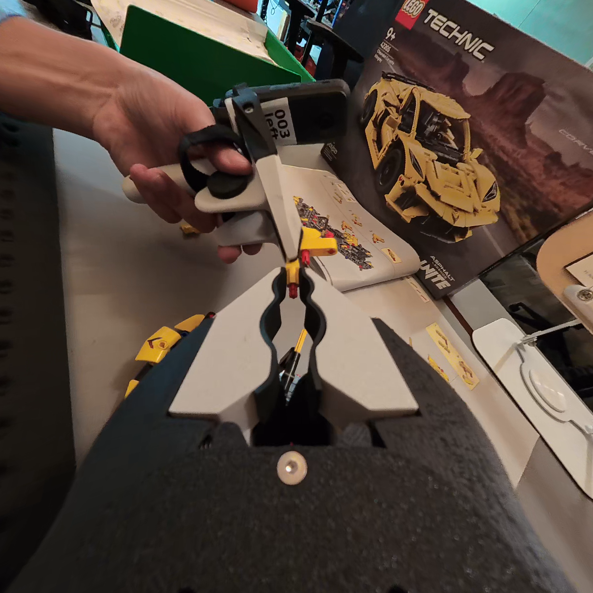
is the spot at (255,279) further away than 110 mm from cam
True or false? True.
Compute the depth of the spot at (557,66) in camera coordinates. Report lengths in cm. 25.9 cm.
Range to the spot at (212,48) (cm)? 34.0 cm.
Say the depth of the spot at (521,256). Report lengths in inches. 118.1 in.
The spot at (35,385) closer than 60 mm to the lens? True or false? False.
